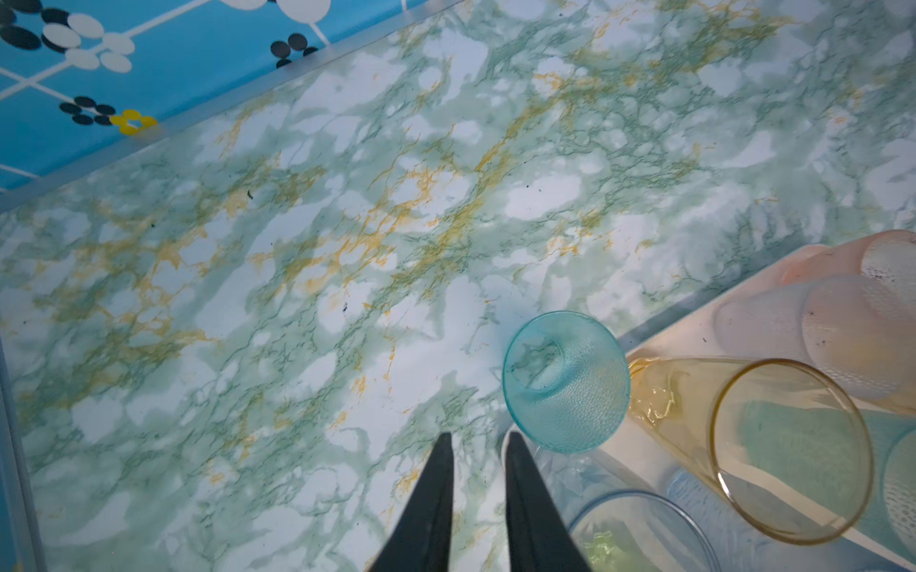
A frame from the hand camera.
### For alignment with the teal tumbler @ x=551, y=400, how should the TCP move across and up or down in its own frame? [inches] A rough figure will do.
The gripper should go 2 in right and 3 in down.

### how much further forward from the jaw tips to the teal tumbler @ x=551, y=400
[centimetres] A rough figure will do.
About 8 cm.

